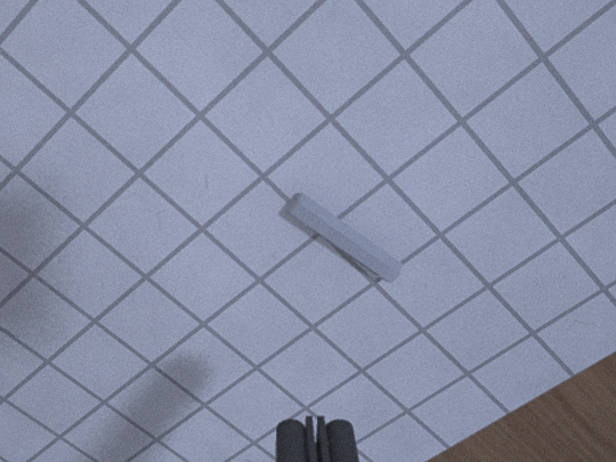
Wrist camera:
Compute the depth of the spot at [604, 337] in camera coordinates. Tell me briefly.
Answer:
Close to 0.192 m.
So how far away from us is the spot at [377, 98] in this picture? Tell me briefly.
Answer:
Roughly 0.152 m from the viewpoint.
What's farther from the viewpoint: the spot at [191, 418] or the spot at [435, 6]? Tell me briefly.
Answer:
The spot at [191, 418] is the farther one.
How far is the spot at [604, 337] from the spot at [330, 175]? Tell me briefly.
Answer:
About 0.095 m, straight-line.
